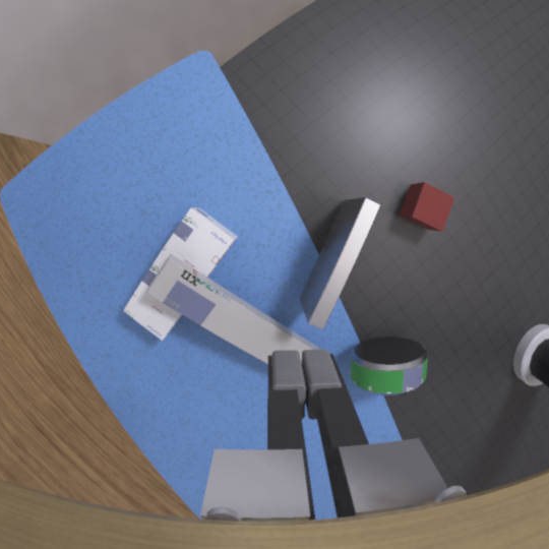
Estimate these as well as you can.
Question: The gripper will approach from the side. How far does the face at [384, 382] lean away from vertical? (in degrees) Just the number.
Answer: 67

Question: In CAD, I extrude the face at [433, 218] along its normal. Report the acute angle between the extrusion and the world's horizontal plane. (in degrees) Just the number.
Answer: 90

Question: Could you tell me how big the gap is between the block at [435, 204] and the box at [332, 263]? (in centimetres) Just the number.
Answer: 5.3

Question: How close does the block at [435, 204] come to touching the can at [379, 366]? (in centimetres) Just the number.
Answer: 12.4

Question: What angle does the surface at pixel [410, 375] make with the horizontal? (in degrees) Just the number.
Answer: 13

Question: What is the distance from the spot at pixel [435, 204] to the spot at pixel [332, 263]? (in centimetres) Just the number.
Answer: 13.8

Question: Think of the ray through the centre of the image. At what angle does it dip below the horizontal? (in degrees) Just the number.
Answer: 80

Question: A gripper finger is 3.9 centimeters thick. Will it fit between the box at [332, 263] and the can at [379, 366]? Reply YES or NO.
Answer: YES

